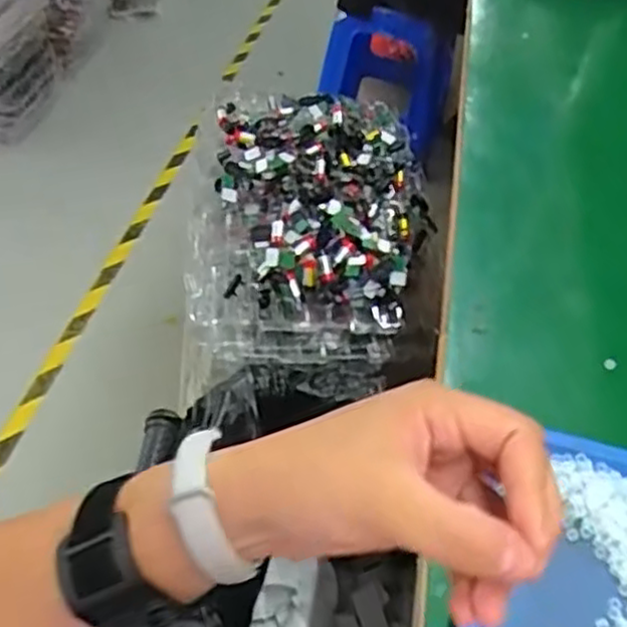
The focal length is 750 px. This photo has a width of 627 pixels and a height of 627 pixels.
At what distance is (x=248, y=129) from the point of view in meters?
1.076

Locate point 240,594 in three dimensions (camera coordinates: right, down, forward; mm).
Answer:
(-78, 300, 833)

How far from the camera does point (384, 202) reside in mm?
979

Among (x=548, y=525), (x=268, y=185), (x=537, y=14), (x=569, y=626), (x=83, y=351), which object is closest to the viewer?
(x=548, y=525)

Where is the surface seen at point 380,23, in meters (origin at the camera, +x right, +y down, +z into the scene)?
(0.179, -0.775, 1.947)

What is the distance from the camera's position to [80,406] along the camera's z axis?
1.627 metres

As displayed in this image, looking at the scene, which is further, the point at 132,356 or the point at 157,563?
the point at 132,356

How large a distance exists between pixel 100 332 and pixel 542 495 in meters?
1.403

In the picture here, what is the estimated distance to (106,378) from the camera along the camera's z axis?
1.603 metres

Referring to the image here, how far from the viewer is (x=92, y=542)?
329 mm

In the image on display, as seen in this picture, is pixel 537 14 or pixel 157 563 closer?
pixel 157 563

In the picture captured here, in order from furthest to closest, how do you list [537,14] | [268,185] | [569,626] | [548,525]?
[537,14] > [268,185] > [569,626] > [548,525]

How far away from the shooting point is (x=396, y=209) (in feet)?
3.208

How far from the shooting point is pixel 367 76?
2166 mm

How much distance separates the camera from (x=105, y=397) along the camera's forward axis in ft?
5.354

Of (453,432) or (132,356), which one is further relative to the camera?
(132,356)

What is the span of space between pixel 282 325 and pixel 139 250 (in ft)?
2.813

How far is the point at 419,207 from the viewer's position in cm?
97.0

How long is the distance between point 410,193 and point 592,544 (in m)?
0.604

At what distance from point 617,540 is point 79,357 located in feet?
4.207

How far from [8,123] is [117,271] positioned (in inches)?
25.12

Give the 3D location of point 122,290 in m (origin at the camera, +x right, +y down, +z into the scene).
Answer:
(-0.400, -0.048, 1.567)

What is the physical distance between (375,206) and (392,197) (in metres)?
0.033
